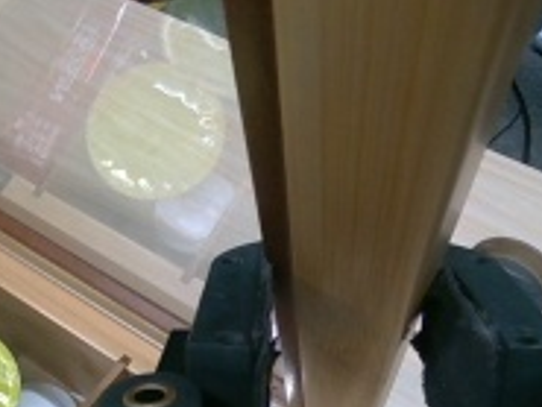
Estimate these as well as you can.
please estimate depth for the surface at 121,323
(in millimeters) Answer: Somewhere near 215 millimeters.
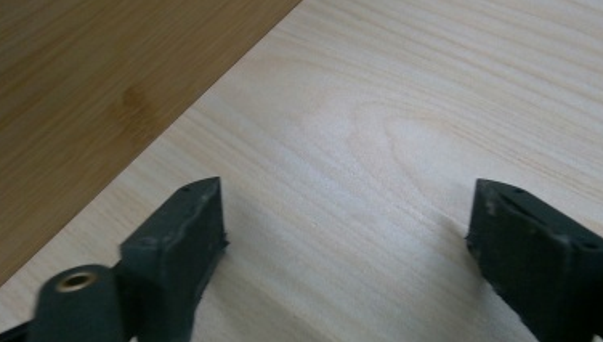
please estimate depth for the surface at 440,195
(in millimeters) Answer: Somewhere near 109 millimeters.
